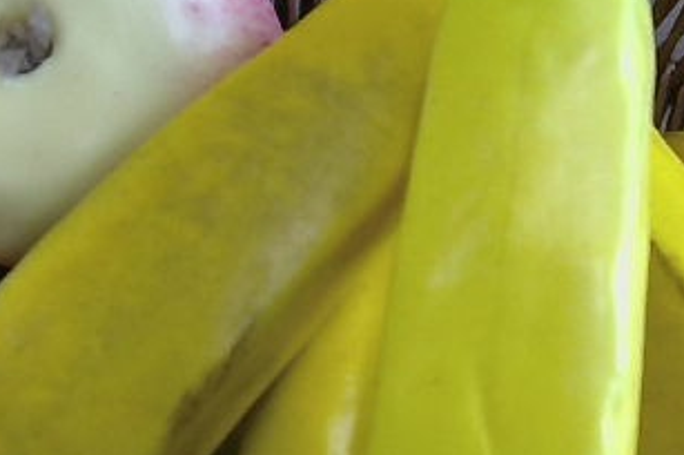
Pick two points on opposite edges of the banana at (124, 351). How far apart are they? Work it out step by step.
Physical size ≈ 4.1 cm
Edge pixels: (18, 265), (226, 433)
Apparent size = √((226 − 18)² + (433 − 265)²) = 267 px
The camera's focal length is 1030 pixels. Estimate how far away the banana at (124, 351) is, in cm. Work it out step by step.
Distance = focal length × physical size ÷ apparent size = 1030 × 4.1 ÷ 267 = 15.8 cm
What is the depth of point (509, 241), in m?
0.130
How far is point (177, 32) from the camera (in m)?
0.181
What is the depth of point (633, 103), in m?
0.139
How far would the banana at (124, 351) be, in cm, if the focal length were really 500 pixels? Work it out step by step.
Distance = focal length × physical size ÷ apparent size = 500 × 4.1 ÷ 267 = 7.7 cm
